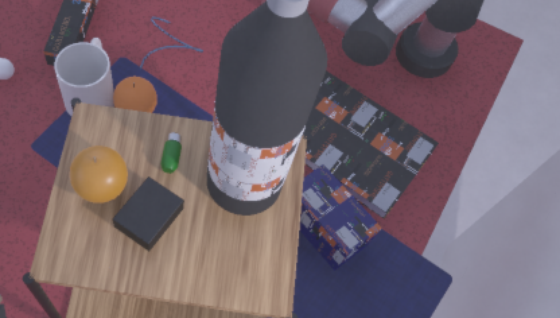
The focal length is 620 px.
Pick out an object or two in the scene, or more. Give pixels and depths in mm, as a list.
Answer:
- bottle (264, 97): 498 mm
- box (148, 213): 657 mm
- mug (85, 70): 1012 mm

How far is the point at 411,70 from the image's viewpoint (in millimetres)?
1141

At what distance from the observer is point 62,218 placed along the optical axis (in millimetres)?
664

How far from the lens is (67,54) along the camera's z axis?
3.140 feet

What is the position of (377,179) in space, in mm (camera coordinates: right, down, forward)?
(152, 34, 1014)

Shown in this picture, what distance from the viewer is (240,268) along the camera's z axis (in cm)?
67.1

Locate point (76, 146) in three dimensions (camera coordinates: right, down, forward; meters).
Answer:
(-0.239, -0.016, 0.709)

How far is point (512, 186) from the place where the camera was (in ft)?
6.739

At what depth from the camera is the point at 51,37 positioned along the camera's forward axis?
102.8 centimetres

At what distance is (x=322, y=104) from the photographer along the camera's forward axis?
41.99 inches

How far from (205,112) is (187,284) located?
1.473 ft

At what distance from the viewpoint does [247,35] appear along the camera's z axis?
486 mm
